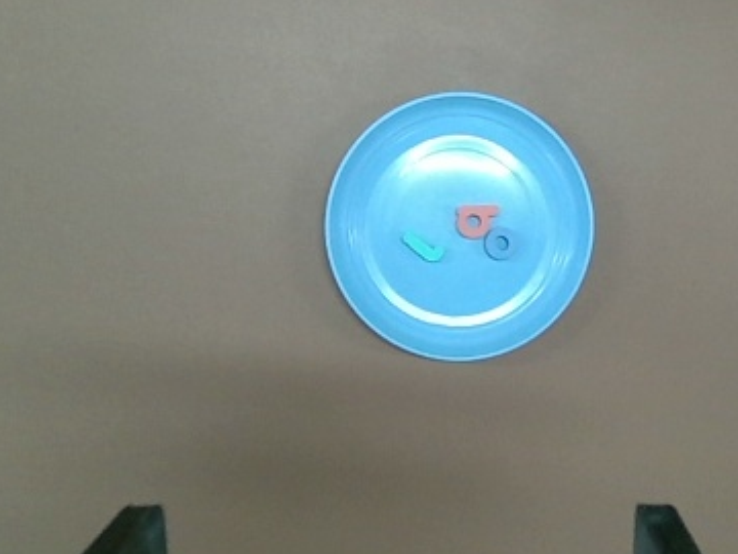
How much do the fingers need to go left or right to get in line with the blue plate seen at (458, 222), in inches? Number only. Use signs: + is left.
-0.5
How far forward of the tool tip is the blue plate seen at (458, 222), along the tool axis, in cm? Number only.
44.1
